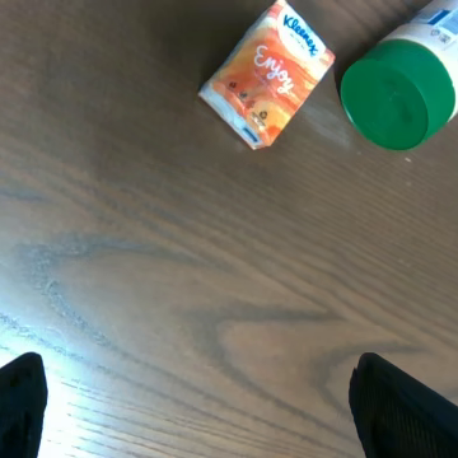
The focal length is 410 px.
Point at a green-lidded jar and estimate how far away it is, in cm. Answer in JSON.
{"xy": [435, 64], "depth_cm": 23.1}
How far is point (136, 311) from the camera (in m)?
0.255
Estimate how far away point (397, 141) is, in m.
0.265
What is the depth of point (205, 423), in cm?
27.3
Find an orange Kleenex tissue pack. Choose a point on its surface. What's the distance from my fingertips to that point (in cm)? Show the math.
Where the fingertips would meet: at (192, 376), depth: about 9.5 cm
Orange Kleenex tissue pack: at (257, 90), depth: about 23.7 cm
Forward = object depth - fingertip depth = 23.7 - 9.5 = 14.2 cm
Right of the fingertips: about 3.6 cm
Down from the fingertips: about -11.4 cm
Straight-line distance = sqrt(forward^2 + right^2 + down^2) = sqrt(14.2^2 + 3.6^2 + (-11.4)^2) = 18.6 cm
